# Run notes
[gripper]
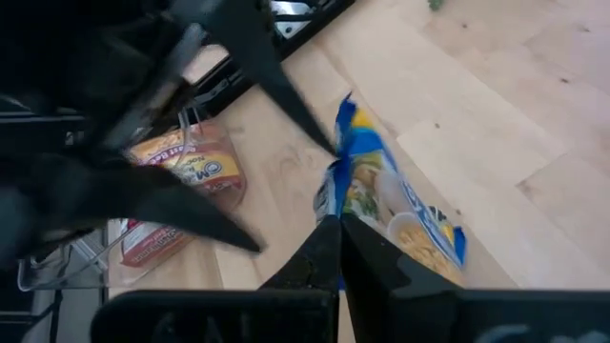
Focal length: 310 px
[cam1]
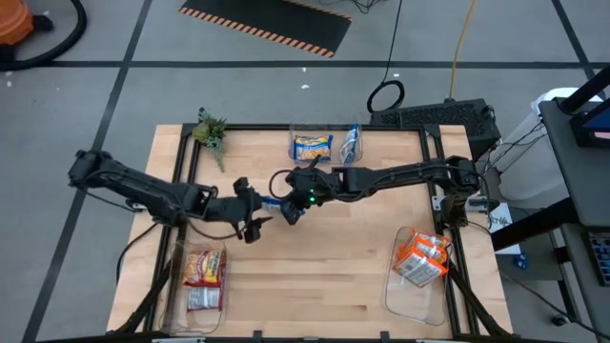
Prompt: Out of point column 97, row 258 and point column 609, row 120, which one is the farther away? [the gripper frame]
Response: point column 97, row 258

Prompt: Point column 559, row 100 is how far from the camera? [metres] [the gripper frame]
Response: around 0.243 m

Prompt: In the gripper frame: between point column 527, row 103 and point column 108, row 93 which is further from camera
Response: point column 527, row 103

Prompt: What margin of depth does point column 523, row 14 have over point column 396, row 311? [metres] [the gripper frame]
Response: around 0.231 m

